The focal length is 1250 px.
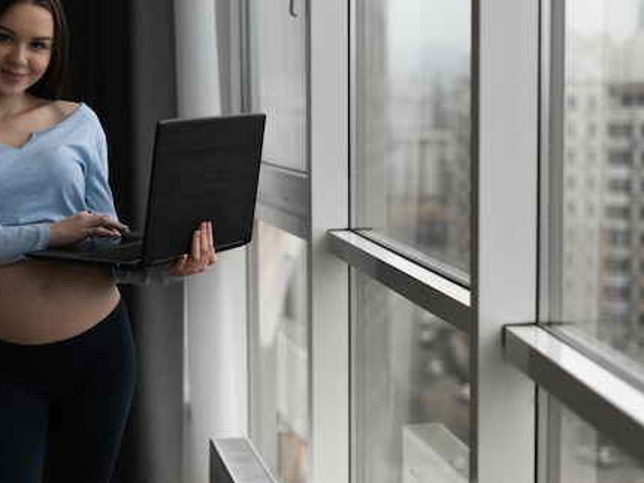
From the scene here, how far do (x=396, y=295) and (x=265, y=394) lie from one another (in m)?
1.33

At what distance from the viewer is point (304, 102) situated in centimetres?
300

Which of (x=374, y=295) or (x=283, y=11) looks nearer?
(x=374, y=295)

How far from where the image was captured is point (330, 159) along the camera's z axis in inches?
102

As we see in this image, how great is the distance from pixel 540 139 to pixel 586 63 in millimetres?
157

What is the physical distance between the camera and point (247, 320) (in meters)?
3.73

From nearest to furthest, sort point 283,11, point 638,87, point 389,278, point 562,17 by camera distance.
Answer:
point 638,87 < point 562,17 < point 389,278 < point 283,11

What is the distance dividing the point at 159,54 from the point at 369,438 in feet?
4.34

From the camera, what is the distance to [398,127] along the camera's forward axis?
2258mm

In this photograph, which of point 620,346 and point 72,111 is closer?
point 620,346

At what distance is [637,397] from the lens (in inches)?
51.2

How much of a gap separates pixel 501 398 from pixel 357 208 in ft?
3.33

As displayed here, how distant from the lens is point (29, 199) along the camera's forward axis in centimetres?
230

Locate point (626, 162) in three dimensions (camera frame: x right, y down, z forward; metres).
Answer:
(0.33, -0.09, 1.36)

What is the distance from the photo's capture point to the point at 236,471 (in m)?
2.82

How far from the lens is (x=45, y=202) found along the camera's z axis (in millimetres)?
2315

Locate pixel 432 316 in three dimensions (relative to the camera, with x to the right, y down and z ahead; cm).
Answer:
(18, 12, 206)

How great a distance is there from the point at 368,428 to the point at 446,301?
792mm

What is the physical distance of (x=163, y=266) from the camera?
2.17 metres

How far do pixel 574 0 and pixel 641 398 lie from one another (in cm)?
49

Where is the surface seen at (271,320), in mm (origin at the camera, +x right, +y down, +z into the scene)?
(-139, 217, 3431)

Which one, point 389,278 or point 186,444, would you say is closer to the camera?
point 389,278

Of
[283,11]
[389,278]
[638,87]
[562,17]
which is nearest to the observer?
[638,87]
